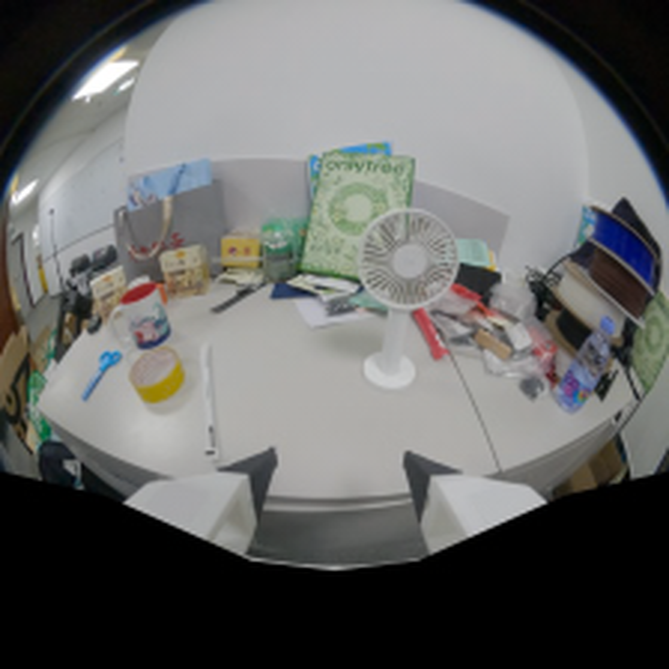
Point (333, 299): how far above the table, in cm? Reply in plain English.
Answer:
Its height is 1.6 centimetres.
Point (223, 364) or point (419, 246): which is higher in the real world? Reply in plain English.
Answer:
Point (419, 246) is higher.
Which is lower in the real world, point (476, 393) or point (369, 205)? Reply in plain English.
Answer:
Point (476, 393) is lower.
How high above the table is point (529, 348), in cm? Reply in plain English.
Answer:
Its height is 2.4 centimetres.
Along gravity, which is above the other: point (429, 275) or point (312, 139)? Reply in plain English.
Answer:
Point (312, 139) is higher.
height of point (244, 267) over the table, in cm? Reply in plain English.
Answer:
It's 3.0 centimetres up.
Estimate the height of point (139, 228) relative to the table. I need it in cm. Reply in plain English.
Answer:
It's 18.3 centimetres up.
